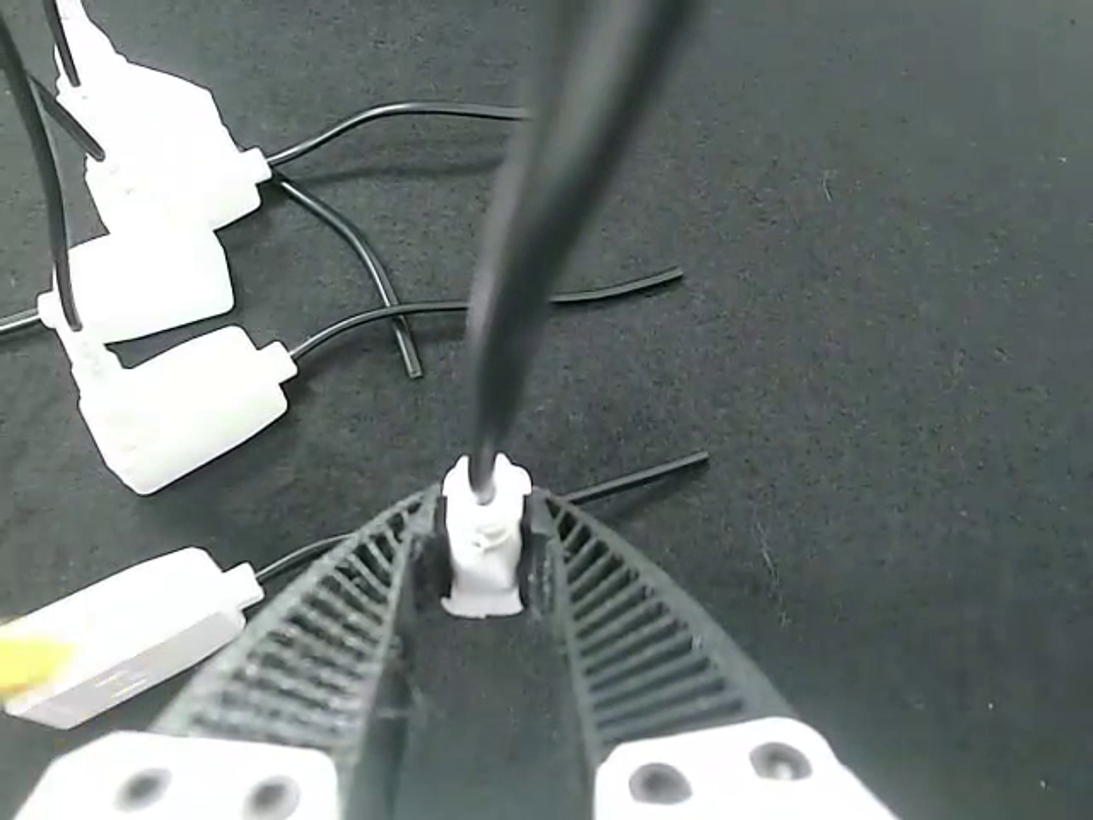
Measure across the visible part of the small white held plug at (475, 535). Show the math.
True size ~ 1.1 cm
Endpoints: (448, 535), (520, 535)
Apparent size = 520 - 448 = 72 px
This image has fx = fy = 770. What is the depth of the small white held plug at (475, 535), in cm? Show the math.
Depth = focal length * true size / apparent size = 770 * 1.1 / 72 = 11.8 cm
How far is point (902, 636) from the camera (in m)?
0.20
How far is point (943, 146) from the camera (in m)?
0.29
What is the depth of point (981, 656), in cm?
19.9
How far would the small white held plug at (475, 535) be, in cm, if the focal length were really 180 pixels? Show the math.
Depth = focal length * true size / apparent size = 180 * 1.1 / 72 = 2.8 cm
